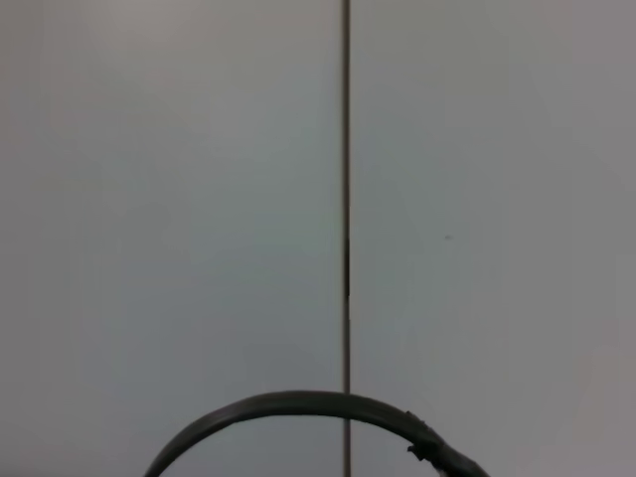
Operator: distance camera the wall panels at pixel (345,200)
Report lengths in cm. A rough figure will do. Spell it out.
Robot: forty-seven centimetres
Operator: Estimate depth: the surface at (140,462). Report lengths in cm. A rough figure will do. Spell it out.
Robot: fifty centimetres
Operator: If I'm looking through this camera, how far away is the surface at (273,328) in cm? A rough figure will do. Spell it out.
Robot: forty-nine centimetres
Operator: What is the depth value of the surface at (553,16) in cm? A rough figure will do. Spell it out.
Robot: forty-three centimetres
Operator: Give me the range from the camera to the surface at (424,293). Report lengths in cm. A rough figure will do. Spell it out.
Robot: forty-six centimetres
Operator: Tell me how far it is between the surface at (436,313) and the surface at (553,16). Report lengths in cm. A rough figure will do. Spell it out.
Robot: twenty-three centimetres
Operator: what depth is the surface at (436,313) at
Report lengths in cm. A rough figure will do. Spell it out.
Robot: forty-five centimetres
